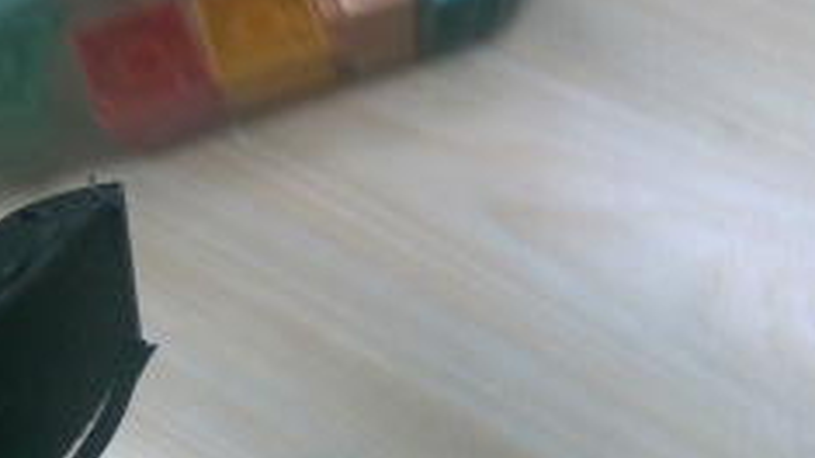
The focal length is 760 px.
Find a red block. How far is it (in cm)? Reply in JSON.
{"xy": [150, 81], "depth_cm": 19.3}
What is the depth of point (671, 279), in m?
0.205
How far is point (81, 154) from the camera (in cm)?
20.9
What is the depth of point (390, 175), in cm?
22.0
